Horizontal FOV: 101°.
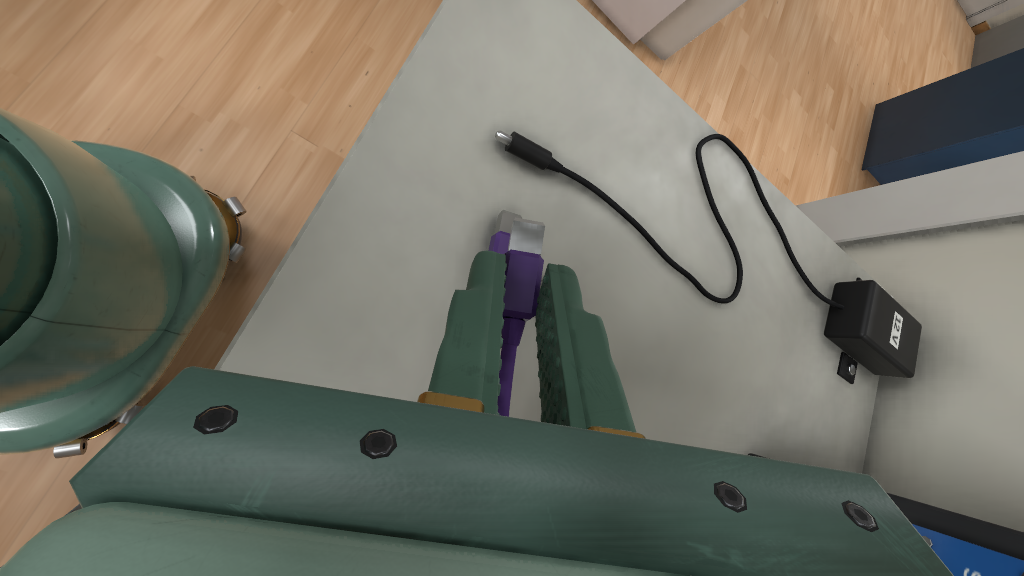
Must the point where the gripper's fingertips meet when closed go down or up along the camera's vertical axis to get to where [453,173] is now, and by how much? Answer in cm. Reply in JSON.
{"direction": "up", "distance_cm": 6.1}

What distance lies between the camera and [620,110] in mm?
293

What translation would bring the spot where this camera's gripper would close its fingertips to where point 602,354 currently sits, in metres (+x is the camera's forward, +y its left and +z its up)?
(-0.045, -0.020, -0.019)

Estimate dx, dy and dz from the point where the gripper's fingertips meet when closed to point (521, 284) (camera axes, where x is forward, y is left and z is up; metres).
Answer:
(-0.002, 0.000, -0.001)

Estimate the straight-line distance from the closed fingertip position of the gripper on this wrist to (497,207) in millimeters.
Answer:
105

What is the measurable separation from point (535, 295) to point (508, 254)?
0.057 ft

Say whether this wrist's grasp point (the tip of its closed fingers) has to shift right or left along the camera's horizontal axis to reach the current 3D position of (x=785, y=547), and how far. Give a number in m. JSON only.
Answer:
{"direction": "right", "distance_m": 0.033}

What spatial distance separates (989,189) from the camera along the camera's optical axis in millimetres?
405

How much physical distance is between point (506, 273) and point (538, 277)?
0.01 metres

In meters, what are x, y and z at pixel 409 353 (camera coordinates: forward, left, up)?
(0.219, 0.052, -0.033)

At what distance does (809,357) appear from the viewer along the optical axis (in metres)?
0.37

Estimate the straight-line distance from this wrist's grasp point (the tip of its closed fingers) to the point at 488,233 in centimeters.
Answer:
9.6

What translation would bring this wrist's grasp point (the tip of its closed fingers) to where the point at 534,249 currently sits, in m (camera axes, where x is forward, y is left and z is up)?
(0.003, -0.005, 0.012)

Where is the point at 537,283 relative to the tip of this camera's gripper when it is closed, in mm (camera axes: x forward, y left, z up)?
(-1, -6, 0)

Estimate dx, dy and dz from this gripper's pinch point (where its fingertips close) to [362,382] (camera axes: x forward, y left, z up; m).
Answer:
(0.055, 0.076, -0.048)

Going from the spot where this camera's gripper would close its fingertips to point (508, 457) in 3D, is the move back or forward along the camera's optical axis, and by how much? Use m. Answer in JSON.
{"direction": "back", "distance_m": 0.093}

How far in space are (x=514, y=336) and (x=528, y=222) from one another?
4.2cm

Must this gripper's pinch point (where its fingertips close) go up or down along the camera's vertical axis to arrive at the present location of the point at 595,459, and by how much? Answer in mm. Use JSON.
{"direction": "down", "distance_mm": 27}

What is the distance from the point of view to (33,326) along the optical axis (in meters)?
0.39

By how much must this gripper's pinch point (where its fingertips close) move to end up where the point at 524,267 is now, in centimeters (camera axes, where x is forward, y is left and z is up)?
(-0.1, -0.1, 0.5)
